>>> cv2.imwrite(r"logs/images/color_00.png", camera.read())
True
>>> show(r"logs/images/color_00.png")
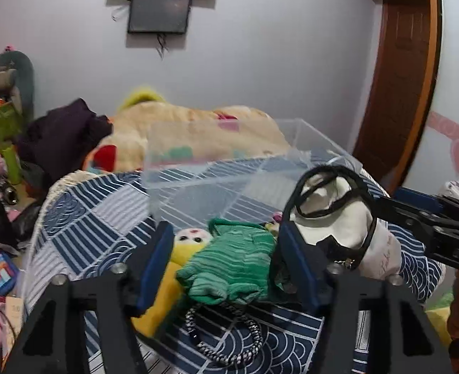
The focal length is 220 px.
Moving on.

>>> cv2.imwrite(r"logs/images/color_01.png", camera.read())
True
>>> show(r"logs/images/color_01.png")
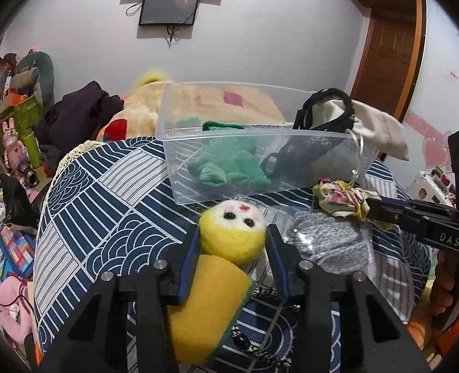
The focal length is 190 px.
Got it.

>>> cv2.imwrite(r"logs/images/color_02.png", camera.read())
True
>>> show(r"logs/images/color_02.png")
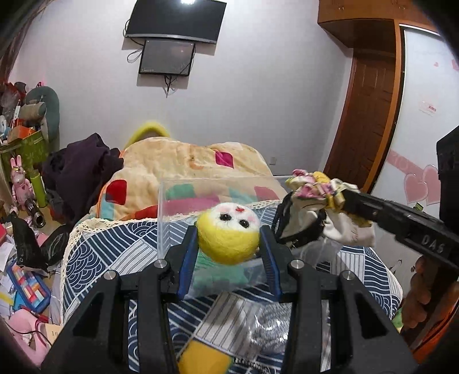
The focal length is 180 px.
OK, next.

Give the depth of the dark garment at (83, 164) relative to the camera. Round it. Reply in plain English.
It's roughly 17 inches from the lens.
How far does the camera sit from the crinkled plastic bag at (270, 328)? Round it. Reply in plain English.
About 6 inches.
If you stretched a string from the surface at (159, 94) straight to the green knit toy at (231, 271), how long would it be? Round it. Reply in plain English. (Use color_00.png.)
Around 60 inches.
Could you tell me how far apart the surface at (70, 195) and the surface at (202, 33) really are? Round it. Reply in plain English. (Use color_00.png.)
Roughly 56 inches in a straight line.
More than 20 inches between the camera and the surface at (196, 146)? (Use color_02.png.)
yes
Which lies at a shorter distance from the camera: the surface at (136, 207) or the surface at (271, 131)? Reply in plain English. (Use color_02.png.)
Going with the surface at (136, 207).
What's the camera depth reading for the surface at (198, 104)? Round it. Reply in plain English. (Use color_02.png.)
Roughly 53 inches from the viewpoint.
